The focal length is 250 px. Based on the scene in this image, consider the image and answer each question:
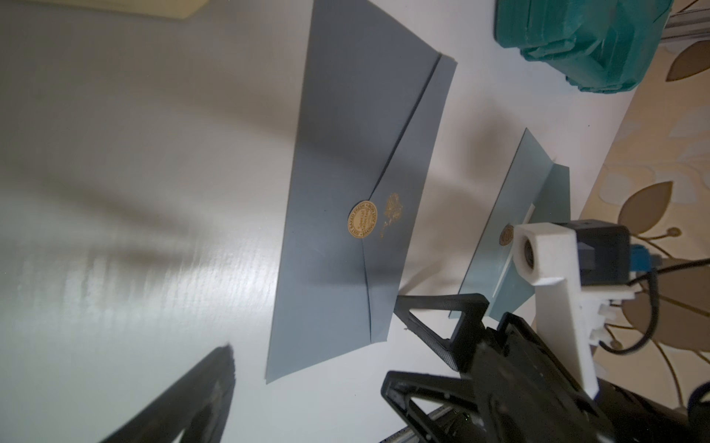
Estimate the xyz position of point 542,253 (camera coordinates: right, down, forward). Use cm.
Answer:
(11.4, 1.8, 15.0)

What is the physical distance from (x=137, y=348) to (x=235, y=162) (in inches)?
3.73

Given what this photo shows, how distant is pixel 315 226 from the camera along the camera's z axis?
152 millimetres

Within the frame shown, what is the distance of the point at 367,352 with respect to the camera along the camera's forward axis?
0.733 feet

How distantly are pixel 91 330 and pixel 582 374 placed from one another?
0.842 ft

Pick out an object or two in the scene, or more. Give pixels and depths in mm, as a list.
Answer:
- envelope (358,191): 163 mm
- sticker (362,219): 173 mm

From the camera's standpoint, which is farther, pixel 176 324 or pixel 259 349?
pixel 259 349

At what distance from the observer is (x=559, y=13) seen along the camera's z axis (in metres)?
0.156

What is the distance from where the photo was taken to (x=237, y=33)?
0.103m

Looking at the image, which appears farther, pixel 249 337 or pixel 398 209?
pixel 398 209

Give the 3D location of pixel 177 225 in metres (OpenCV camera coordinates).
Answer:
(-0.080, 0.002, 0.112)

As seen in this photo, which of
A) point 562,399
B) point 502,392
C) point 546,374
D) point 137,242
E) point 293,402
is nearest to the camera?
point 502,392

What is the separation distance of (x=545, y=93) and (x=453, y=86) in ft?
0.530

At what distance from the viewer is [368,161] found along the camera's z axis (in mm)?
160

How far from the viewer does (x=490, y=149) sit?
0.782ft

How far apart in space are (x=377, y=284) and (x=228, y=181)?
0.133 meters

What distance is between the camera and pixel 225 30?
0.329ft

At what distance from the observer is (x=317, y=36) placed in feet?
0.395
